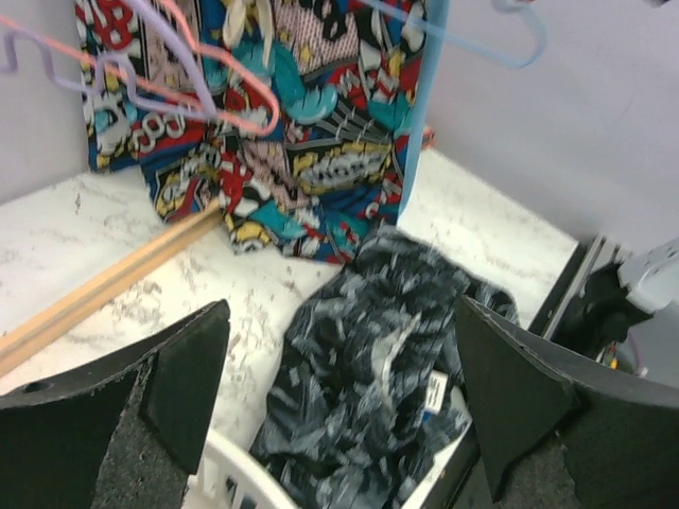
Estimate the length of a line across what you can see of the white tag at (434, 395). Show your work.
True size ≈ 4.9 cm
Opposite edges: (432, 412), (439, 372)
Size in the image = √((439 - 432)² + (412 - 372)²) = 41 px
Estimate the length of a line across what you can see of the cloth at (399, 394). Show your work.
True size ≈ 25.4 cm
Opposite edges: (285, 334), (464, 428)
Size in the image = √((464 - 285)² + (428 - 334)²) = 202 px
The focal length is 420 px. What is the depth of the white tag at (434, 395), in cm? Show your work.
Distance = focal length × true size / size in the image = 420 × 4.9 / 41 = 50.2 cm
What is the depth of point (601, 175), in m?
0.798
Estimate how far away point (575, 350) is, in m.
0.644
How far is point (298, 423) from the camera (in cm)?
44.4
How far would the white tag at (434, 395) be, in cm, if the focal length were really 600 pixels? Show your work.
Distance = focal length × true size / size in the image = 600 × 4.9 / 41 = 71.7 cm
